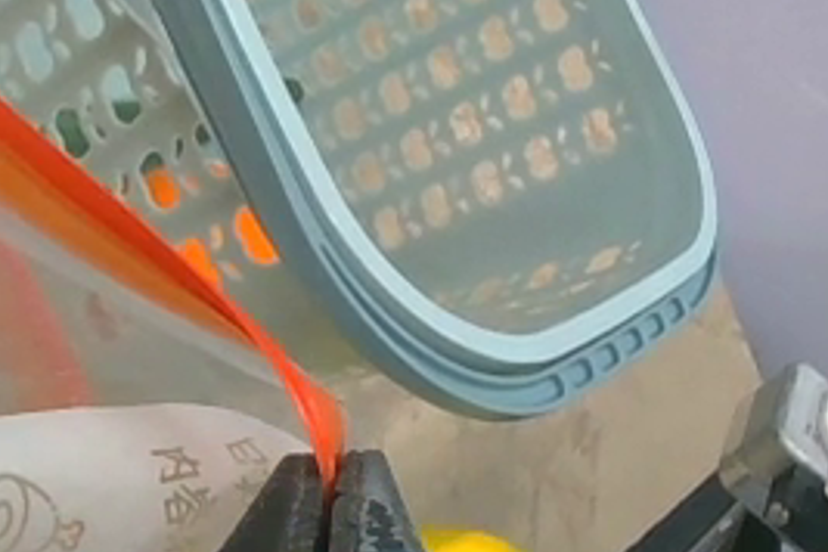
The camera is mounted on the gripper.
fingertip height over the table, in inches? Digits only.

9.0

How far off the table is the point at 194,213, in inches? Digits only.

5.2

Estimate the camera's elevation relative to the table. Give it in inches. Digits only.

13.2

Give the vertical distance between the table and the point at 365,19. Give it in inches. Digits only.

2.9

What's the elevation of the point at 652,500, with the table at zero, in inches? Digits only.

0.0

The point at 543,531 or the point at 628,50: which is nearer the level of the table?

point at 543,531

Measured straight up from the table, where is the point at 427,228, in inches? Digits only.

2.8

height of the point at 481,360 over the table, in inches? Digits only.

7.0

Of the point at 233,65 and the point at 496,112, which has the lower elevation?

point at 496,112

